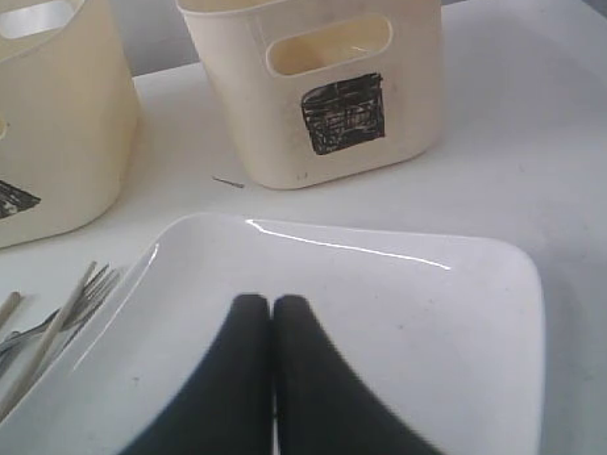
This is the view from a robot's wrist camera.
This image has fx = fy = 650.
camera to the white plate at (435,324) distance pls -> 30.6 centimetres.
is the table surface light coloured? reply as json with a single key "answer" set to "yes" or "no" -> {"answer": "yes"}
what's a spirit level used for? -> it's used to check whether a surface is perfectly horizontal or vertical.
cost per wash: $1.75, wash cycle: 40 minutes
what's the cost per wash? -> $1.75
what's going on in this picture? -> a dark gripper is over an empty white tray on a pale table, with two cream bins behind it and some sticks and a fork-like utensil off to the left.
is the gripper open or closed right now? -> it looks closed
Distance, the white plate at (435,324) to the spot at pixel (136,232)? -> 21.0 centimetres.
